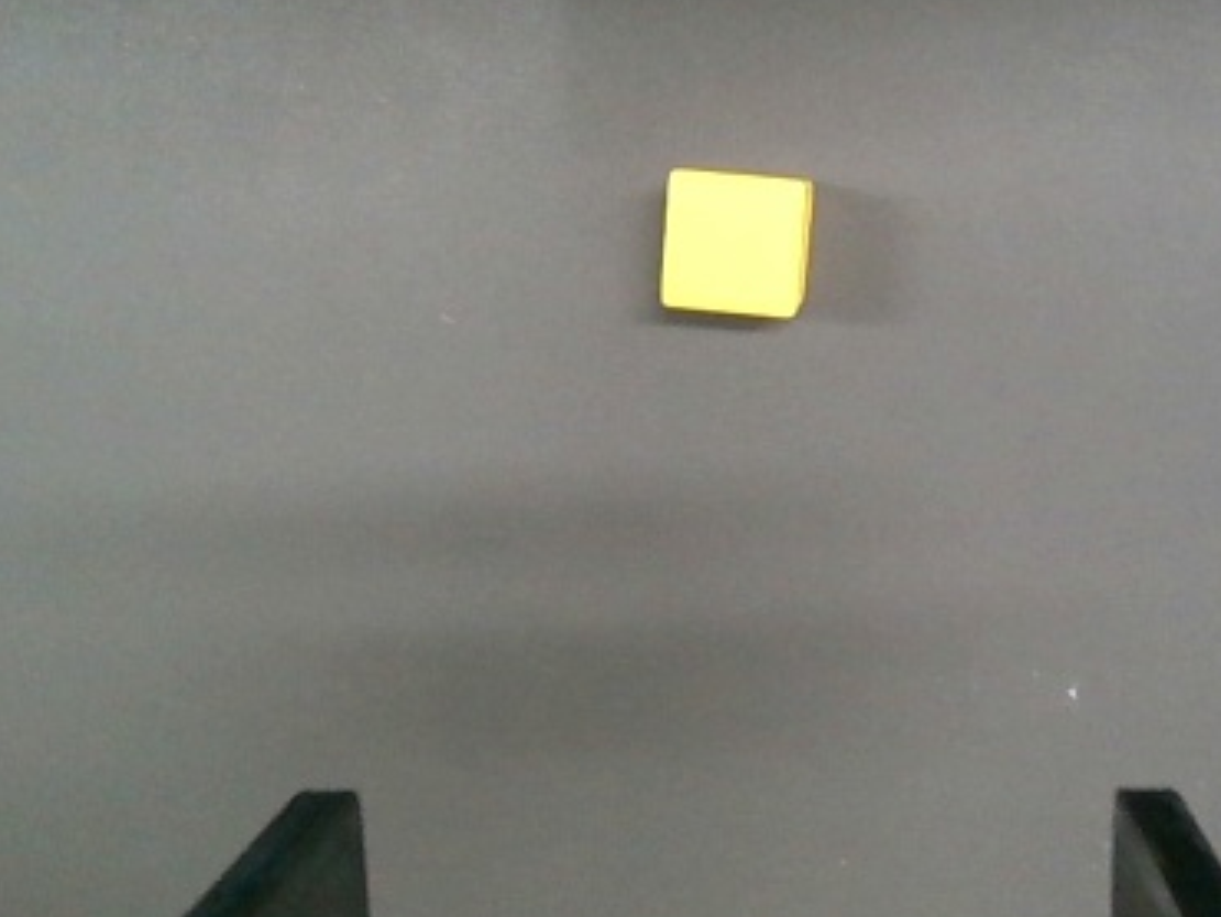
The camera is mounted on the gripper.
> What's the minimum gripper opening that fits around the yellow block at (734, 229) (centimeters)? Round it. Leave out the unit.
5
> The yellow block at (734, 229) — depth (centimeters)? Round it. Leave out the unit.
46
